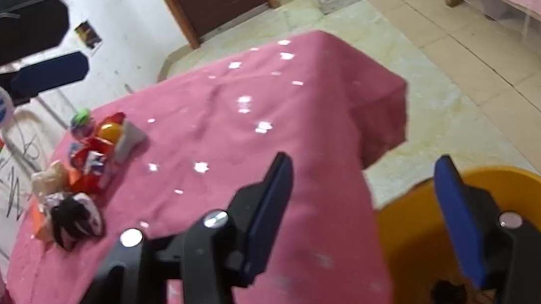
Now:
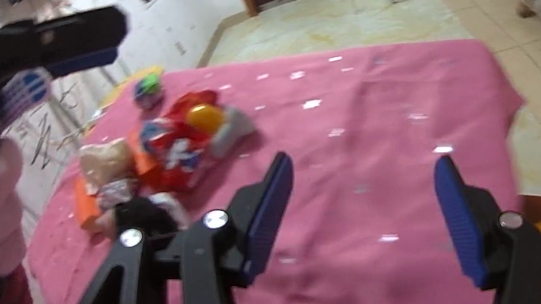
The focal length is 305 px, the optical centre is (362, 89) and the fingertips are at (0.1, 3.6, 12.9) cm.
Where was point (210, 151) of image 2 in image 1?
[114, 158]
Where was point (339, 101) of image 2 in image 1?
[200, 104]
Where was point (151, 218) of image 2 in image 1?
[72, 211]
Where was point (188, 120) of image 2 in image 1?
[99, 136]
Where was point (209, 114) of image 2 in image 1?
[113, 130]
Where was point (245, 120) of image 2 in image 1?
[136, 130]
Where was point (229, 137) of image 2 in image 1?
[126, 145]
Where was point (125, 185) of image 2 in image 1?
[62, 196]
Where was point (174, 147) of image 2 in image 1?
[88, 158]
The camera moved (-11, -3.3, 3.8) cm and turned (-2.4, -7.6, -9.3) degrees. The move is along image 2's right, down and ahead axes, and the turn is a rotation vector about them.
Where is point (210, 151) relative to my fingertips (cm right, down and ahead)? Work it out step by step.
Match in image 1: (114, 158)
Lens distortion: significant, but it mostly cancels in the depth
Corrected for the turn = (114, 158) rotated by (2.4, 7.6, 9.3) degrees = (170, 105)
Shift in y = 105 − 151 = -46 px
Pixels from centre = 105 − 89 = 16 px
Depth = (focal length × move down − pixels from centre × move ahead) / shift = (305 × (-3.3) − 16 × 3.8) / (-46) = (-1006.5 − 60.8) / (-46) = -1067.3 / (-46) = 23.2 cm
Right of the camera ≈ -12.9 cm
Down from the camera ≈ 5.3 cm
From the fingertips = (right, down, depth) − fingertips = (-12.9, 5.3, 23.2) − (0.1, 3.6, 12.9) = (-13.0, 1.7, 10.3) cm
Between the fingers? no
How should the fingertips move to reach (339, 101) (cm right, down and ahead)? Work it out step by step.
Match in image 1: (200, 104)
Lens distortion: too large to triangulate
Depth ≈ 27.2 cm
Right of the camera = (x − centre x) × depth / focal length = (339 − 362) × 27.2 / 305 = -2.1 cm
Down from the camera = (y − centre y) × depth / focal length = (101 − 89) × 27.2 / 305 = 1.1 cm
From the fingertips = (right, down, depth) − fingertips = (-2.1, 1.1, 27.2) − (0.1, 3.6, 12.9) = (-2.2, -2.5, 14.3) cm
Between the fingers? no
